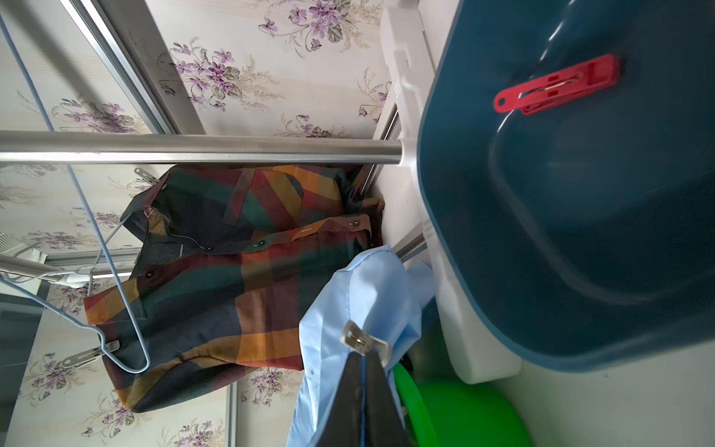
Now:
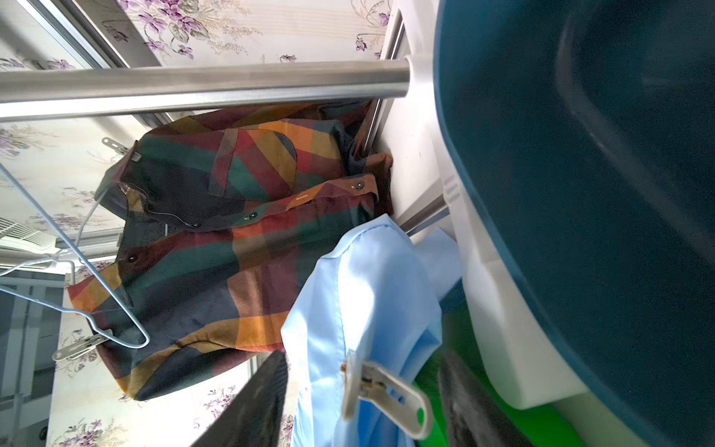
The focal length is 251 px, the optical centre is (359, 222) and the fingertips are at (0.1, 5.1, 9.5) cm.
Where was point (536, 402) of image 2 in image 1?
[482, 379]
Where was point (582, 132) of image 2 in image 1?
[503, 201]
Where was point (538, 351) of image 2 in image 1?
[484, 342]
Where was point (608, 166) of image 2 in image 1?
[518, 223]
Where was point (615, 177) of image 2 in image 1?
[522, 230]
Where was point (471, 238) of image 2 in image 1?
[441, 265]
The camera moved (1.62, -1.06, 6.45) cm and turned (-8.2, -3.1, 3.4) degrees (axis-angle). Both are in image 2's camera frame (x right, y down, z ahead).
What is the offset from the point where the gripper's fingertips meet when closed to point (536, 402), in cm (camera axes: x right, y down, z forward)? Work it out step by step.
Same point in image 1: (482, 379)
Lens distortion: small
With the camera's turn undone = (482, 379) rotated by (8.2, 3.1, -3.4) degrees = (497, 329)
Shift in y = 329 - 402 = -73 px
Pixels from centre = 329 - 222 = 107 px
Depth = (focal length * move down - pixels from centre * move ahead) / shift = (251 * (-1.06) - 107 * 6.45) / (-73) = (-266.06 - 690.15) / (-73) = -956.21 / (-73) = 13.1 cm
Right of the camera: about 9.2 cm
Down from the camera: about 8.8 cm
From the fingertips = (right, down, depth) - fingertips = (9.2, 8.8, 13.1) - (0.1, 5.1, 9.5) = (9.1, 3.7, 3.6) cm
Between the fingers? no
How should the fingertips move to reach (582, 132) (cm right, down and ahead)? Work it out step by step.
Same point in image 1: (503, 201)
Lens distortion: small
With the camera's turn undone = (503, 201) rotated by (8.2, 3.1, -3.4) degrees = (523, 153)
Shift in x = 523 - 582 = -59 px
Pixels from centre = 523 - 359 = 164 px
Depth = (focal length * move right - pixels from centre * move ahead) / shift = (251 * 1.62 - 164 * 6.45) / (-59) = (406.62 - 1057.8) / (-59) = -651.18 / (-59) = 11.0 cm
Right of the camera: about 9.8 cm
Down from the camera: about -3.7 cm
From the fingertips = (right, down, depth) - fingertips = (9.8, -3.7, 11.0) - (0.1, 5.1, 9.5) = (9.7, -8.8, 1.5) cm
Between the fingers? no
